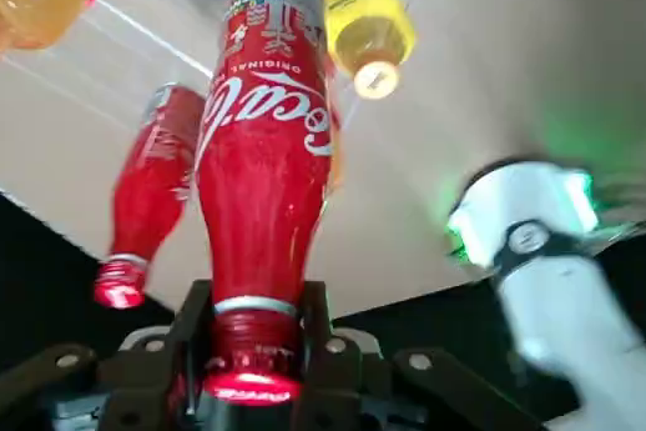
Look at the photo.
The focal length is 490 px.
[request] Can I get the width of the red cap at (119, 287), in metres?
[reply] 0.03
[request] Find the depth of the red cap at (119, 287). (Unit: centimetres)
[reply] 28
